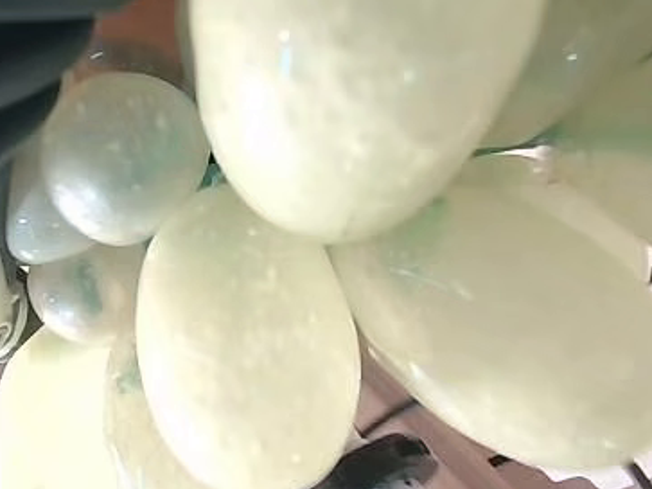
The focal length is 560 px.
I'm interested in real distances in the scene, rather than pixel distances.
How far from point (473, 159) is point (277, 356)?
0.112 ft

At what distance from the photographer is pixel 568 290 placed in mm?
67

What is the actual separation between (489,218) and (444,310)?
0.012 m

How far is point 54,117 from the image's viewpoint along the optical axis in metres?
0.067

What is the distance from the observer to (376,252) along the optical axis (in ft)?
0.232

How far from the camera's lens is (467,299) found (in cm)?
6.7

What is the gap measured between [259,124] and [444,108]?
17 millimetres

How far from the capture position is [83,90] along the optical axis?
0.067m

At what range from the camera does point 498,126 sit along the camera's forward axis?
6.8cm

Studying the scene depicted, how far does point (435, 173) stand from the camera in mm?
57

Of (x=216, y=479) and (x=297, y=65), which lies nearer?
(x=297, y=65)

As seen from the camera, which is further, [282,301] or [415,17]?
[282,301]

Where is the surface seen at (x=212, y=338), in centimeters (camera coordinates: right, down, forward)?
(-1.4, 1.2, 7.0)

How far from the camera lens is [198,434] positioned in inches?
2.76

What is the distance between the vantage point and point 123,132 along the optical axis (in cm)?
6.9

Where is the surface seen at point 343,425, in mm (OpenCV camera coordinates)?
(2, 24, 75)

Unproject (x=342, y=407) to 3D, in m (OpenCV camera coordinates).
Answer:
(0.002, 0.021, 0.074)

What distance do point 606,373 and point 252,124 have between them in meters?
0.046

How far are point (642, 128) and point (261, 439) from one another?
0.184 feet

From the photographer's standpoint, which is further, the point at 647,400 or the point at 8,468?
the point at 8,468
